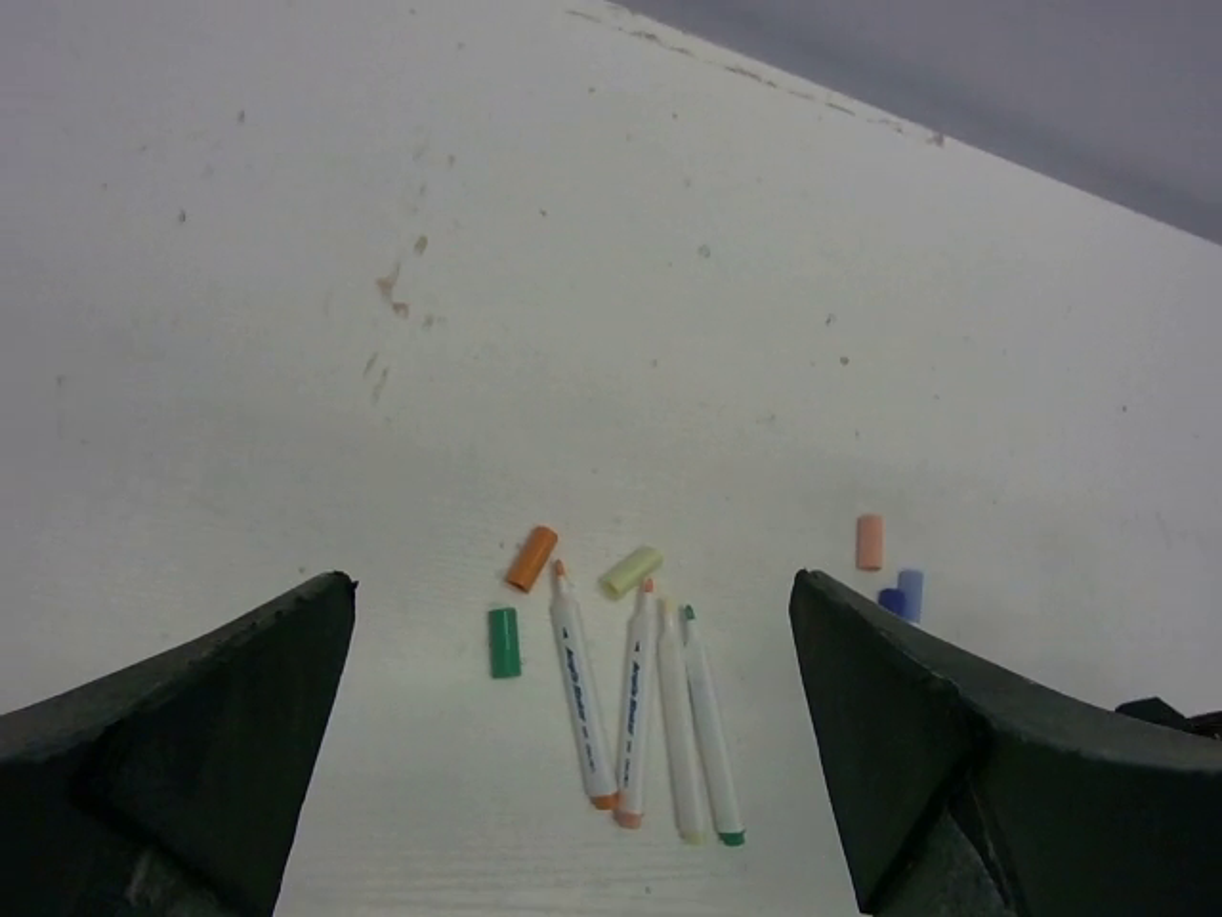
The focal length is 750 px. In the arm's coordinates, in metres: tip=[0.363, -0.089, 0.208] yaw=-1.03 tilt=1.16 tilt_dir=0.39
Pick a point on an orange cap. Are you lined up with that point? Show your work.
Orange cap: at (531, 558)
Where the gripper would land if it went straight down: (450, 641)
Offset right in the image ≈ 0.034 m
Offset up in the image ≈ 0.038 m
Image right, in the arm's axes = (cos(yaw), sin(yaw)) = (cos(-1.03), sin(-1.03)) = (0.515, -0.857)
Image up, in the arm's axes = (-sin(yaw), cos(yaw)) = (0.857, 0.515)
Move = offset right × image right + offset up × image up = 0.034 × (0.515, -0.857) + 0.038 × (0.857, 0.515) = (0.050, -0.010) m
Goal = tip + move = (0.363, -0.089) + (0.050, -0.010) = (0.413, -0.099) m
Distance to move = √(0.050² + (-0.010)²) = 0.051 m
Lined up (within 0.02 m)? 0.051 ≥ 0.02, so no
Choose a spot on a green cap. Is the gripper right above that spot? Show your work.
Green cap: at (503, 619)
Where the gripper would land if it went straight down: (450, 641)
Offset right in the image ≈ 0.022 m
Offset up in the image ≈ 0.010 m
Image right, in the arm's axes = (cos(yaw), sin(yaw)) = (cos(-1.03), sin(-1.03)) = (0.515, -0.857)
Image up, in the arm's axes = (-sin(yaw), cos(yaw)) = (0.857, 0.515)
Move = offset right × image right + offset up × image up = 0.022 × (0.515, -0.857) + 0.010 × (0.857, 0.515) = (0.020, -0.014) m
Goal = tip + move = (0.363, -0.089) + (0.020, -0.014) = (0.383, -0.103) m
Distance to move = √(0.020² + (-0.014)²) = 0.024 m
Lined up (within 0.02 m)? 0.024 ≥ 0.02, so no
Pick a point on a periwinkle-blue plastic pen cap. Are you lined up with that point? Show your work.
Periwinkle-blue plastic pen cap: at (909, 577)
Where the gripper would land if it went straight down: (450, 641)
Offset right in the image ≈ 0.255 m
Offset up in the image ≈ 0.040 m
Image right, in the arm's axes = (cos(yaw), sin(yaw)) = (cos(-1.03), sin(-1.03)) = (0.515, -0.857)
Image up, in the arm's axes = (-sin(yaw), cos(yaw)) = (0.857, 0.515)
Move = offset right × image right + offset up × image up = 0.255 × (0.515, -0.857) + 0.040 × (0.857, 0.515) = (0.166, -0.198) m
Goal = tip + move = (0.363, -0.089) + (0.166, -0.198) = (0.529, -0.287) m
Distance to move = √(0.166² + (-0.198)²) = 0.258 m
Lined up (within 0.02 m)? 0.258 ≥ 0.02, so no
